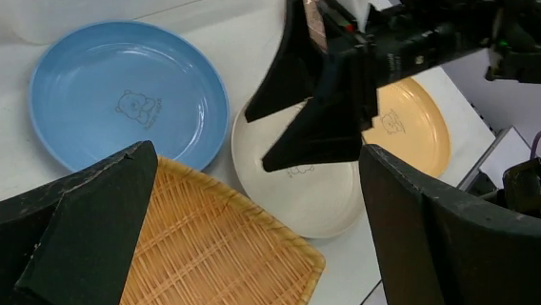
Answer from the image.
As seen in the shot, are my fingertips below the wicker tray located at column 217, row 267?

No.

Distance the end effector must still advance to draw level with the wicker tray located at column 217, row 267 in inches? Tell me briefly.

Estimated 1.1 inches.

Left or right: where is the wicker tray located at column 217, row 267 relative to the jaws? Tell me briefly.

Should be left.

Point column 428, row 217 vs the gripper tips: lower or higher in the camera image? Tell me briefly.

In the camera image, point column 428, row 217 appears lower than the gripper tips.

